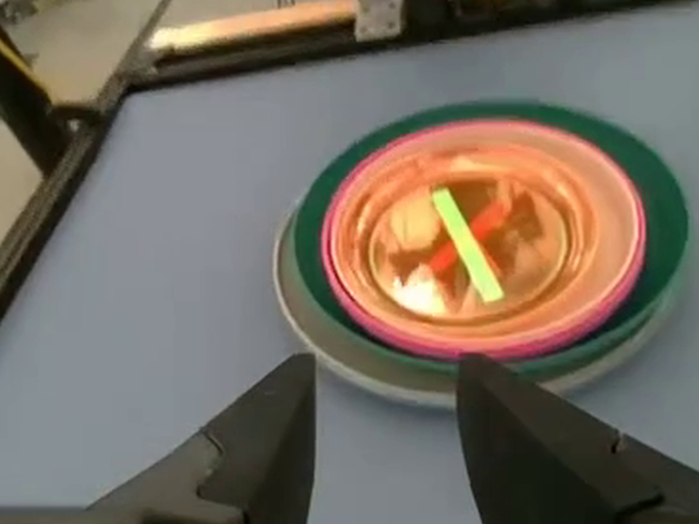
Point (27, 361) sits 451 mm from the camera.
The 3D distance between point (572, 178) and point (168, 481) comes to 378 mm.
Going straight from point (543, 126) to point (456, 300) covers 155 mm.
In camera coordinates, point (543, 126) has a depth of 436 mm.
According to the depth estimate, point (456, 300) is 364 mm from the camera.
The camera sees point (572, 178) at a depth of 396 mm.
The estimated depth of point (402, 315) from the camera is 361 mm.
